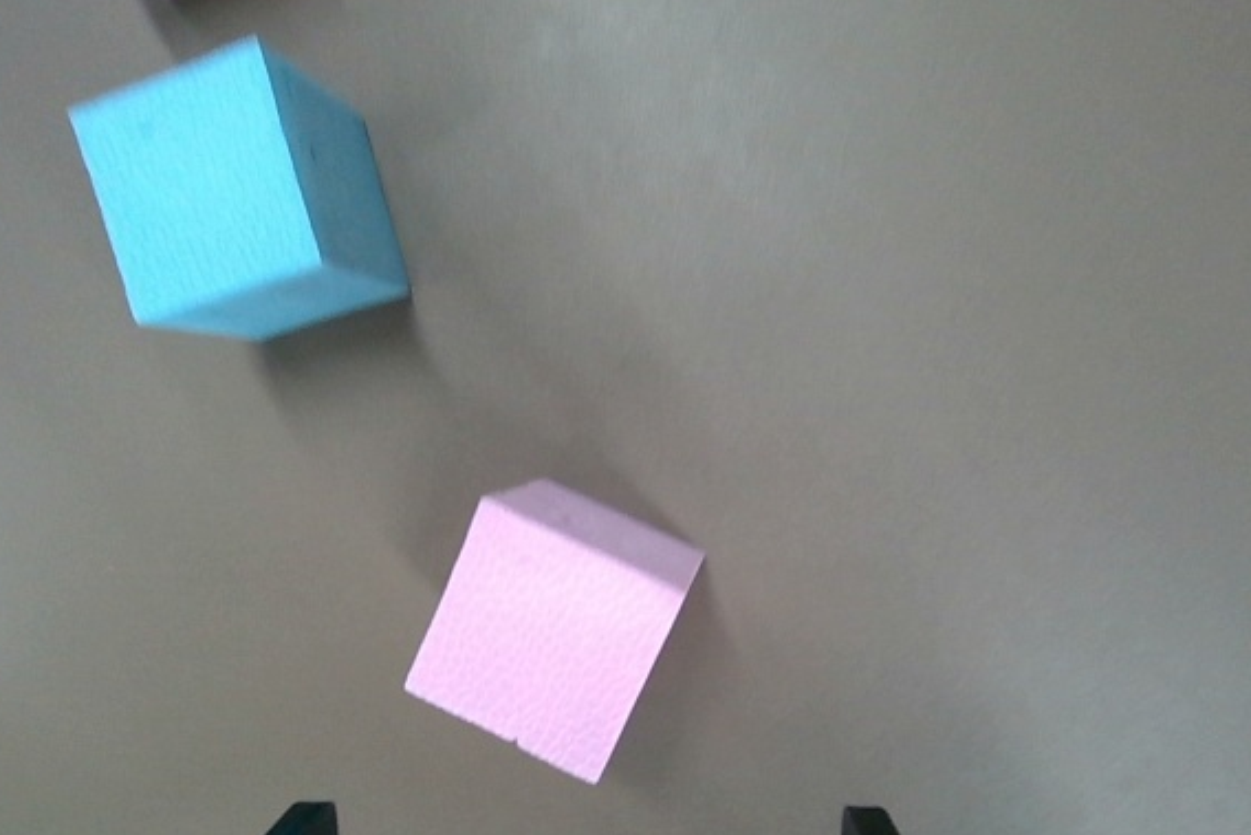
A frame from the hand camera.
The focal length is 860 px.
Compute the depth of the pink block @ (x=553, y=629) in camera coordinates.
23.1 cm
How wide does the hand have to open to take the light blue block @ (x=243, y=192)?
8.4 cm
